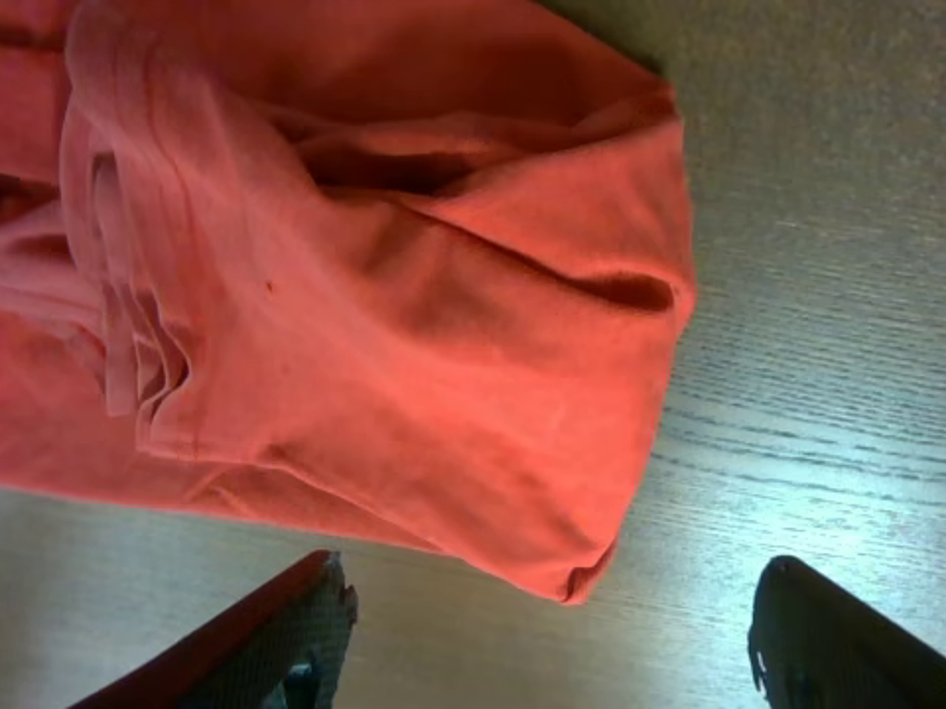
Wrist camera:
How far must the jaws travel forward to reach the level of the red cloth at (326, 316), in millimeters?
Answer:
Roughly 94 millimeters.
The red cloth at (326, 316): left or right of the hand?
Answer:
Left, as far as I can tell.
